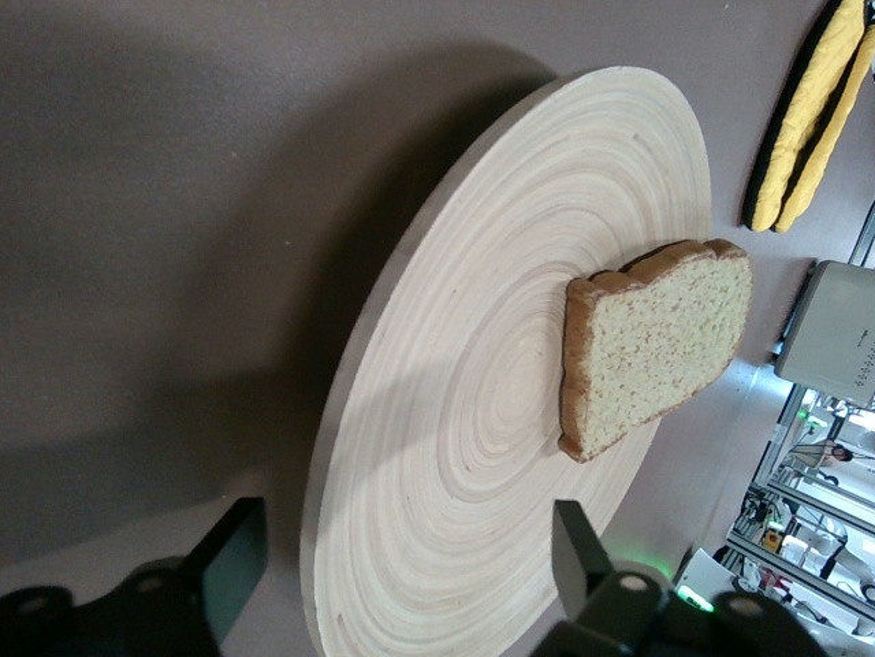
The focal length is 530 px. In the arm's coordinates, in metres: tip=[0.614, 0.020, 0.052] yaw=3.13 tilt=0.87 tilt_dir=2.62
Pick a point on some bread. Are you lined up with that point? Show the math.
Bread: pixel (654, 341)
Going straight down, the gripper lands at: (353, 491)
Error right in the picture ≈ 0.207 m
Error up in the picture ≈ -0.018 m, after correcting for the viewing angle (in raw pixels, the point is above the landing spot)
Picture right, in the arm's axes = (cos(yaw), sin(yaw)) = (cos(3.13), sin(3.13)) = (-1.000, 0.012)
Picture up, in the arm's axes = (-sin(yaw), cos(yaw)) = (-0.012, -1.000)
Move = error right × picture right + error up × picture up = 0.207 × (-1.000, 0.012) + (-0.018) × (-0.012, -1.000) = (-0.207, 0.020) m
New position = tip + move = (0.614, 0.020) + (-0.207, 0.020) = (0.407, 0.040) m
Distance to move = √((-0.207)² + 0.020²) = 0.208 m
Lined up (within 0.02 m)? 0.208 ≥ 0.02, so no
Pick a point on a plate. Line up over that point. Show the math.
Plate: pixel (465, 452)
Going straight down, the gripper lands at: (353, 491)
Error right in the picture ≈ 0.076 m
Error up in the picture ≈ -0.039 m, after correcting for the viewing angle (in raw pixels, the point is above the landing spot)
Picture right, in the arm's axes = (cos(yaw), sin(yaw)) = (cos(3.13), sin(3.13)) = (-1.000, 0.012)
Picture up, in the arm's axes = (-sin(yaw), cos(yaw)) = (-0.012, -1.000)
Move = error right × picture right + error up × picture up = 0.076 × (-1.000, 0.012) + (-0.039) × (-0.012, -1.000) = (-0.076, 0.040) m
New position = tip + move = (0.614, 0.020) + (-0.076, 0.040) = (0.538, 0.060) m
Distance to move = √((-0.076)² + 0.040²) = 0.086 m
Lined up to begin with (within 0.02 m)? 0.086 ≥ 0.02, so no
